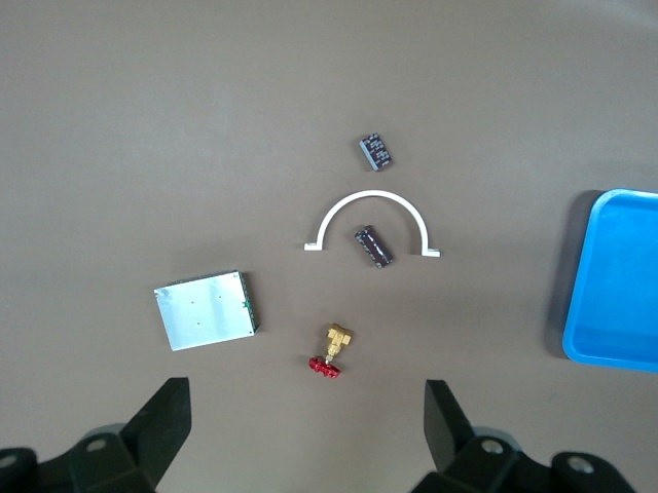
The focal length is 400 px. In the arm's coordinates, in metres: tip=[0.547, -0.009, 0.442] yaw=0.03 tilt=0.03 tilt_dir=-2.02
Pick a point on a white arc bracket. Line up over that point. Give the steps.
White arc bracket: pixel (428, 252)
Going straight down, the gripper lands at: (329, 258)
Gap right in the image ≈ 0.144 m
Gap up in the image ≈ 0.010 m
Image right, in the arm's axes = (cos(yaw), sin(yaw)) = (cos(0.03), sin(0.03)) = (1.000, 0.030)
Image up, in the arm's axes = (-sin(yaw), cos(yaw)) = (-0.030, 1.000)
Move = gap right × image right + gap up × image up = 0.144 × (1.000, 0.030) + 0.010 × (-0.030, 1.000) = (0.144, 0.014) m
Goal = tip + move = (0.547, -0.009) + (0.144, 0.014) = (0.691, 0.005) m
Length of the move = √(0.144² + 0.014²) = 0.145 m
Lined up already (within 0.02 m)? 0.145 ≥ 0.02, so no
